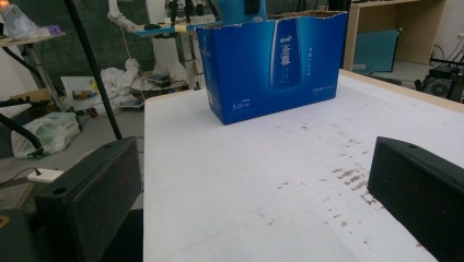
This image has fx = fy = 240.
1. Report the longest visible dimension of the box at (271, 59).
257 millimeters
